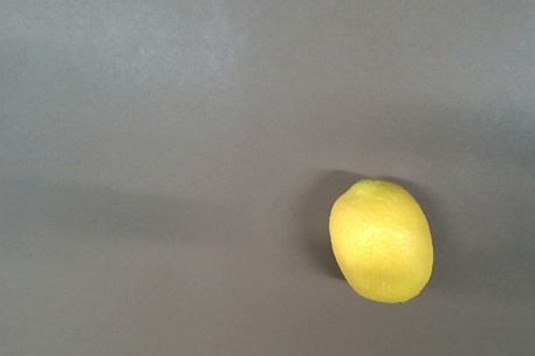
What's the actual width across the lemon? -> Looks like 0.061 meters.
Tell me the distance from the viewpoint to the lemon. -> Around 0.267 meters.
